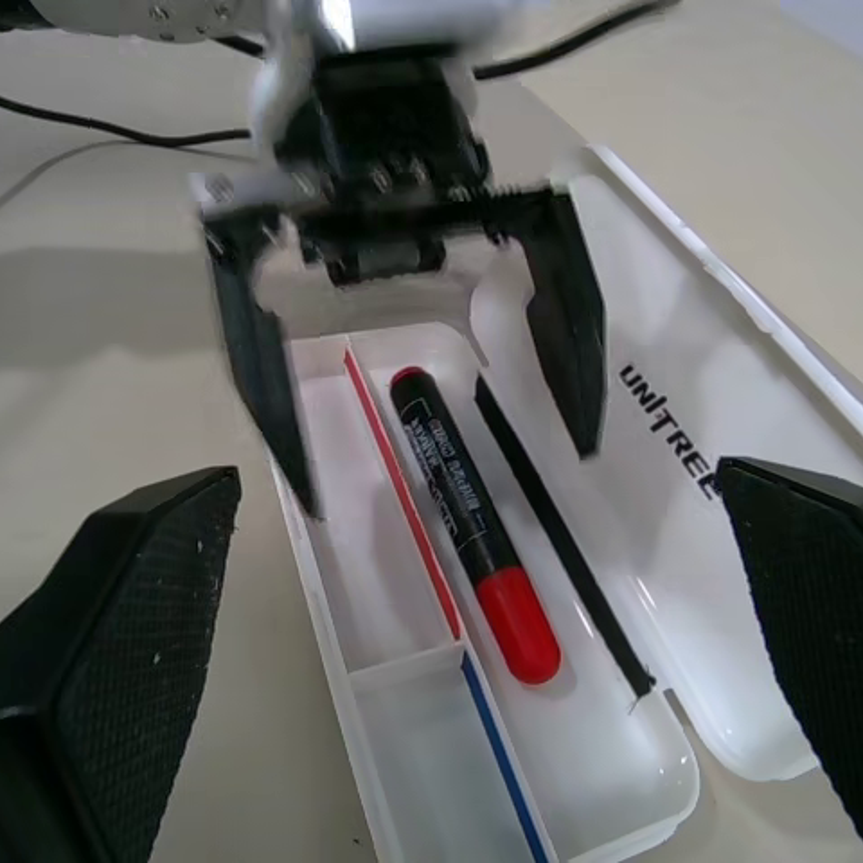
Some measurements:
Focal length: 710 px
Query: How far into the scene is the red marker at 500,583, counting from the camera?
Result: 22.4 centimeters.
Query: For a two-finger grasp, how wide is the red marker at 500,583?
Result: 1.6 centimeters.
